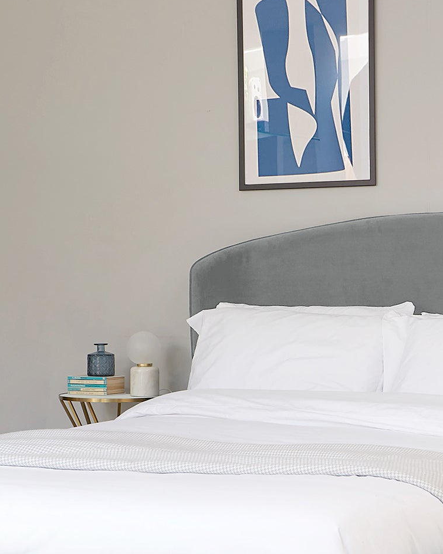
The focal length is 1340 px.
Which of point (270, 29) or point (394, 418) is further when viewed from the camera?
point (270, 29)

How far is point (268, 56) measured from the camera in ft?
16.8

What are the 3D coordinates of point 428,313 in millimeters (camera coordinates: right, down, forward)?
(726, 127, 4732)

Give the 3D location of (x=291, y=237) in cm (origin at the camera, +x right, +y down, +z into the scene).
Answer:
(26, -14, 498)

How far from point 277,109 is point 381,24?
50 centimetres

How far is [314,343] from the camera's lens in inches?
178

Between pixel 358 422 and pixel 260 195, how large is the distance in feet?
4.82

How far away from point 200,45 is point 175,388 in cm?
135

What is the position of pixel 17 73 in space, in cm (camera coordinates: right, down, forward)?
(-86, -86, 565)

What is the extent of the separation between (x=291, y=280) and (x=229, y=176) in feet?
1.73

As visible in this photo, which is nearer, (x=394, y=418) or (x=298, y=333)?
(x=394, y=418)

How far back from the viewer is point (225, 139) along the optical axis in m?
5.22

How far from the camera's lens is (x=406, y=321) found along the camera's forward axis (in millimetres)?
4487

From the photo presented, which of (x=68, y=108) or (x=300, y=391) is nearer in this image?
(x=300, y=391)

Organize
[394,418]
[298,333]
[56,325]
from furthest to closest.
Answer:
1. [56,325]
2. [298,333]
3. [394,418]

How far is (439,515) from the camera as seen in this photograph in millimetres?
2911

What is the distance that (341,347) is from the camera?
4.47 m

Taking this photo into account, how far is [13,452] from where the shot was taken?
3.27m

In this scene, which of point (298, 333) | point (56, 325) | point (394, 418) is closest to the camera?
point (394, 418)

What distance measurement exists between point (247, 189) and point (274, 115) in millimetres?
301

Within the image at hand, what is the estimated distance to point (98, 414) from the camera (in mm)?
5351

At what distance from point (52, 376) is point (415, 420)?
2.12 meters

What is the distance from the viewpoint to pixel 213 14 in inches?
207
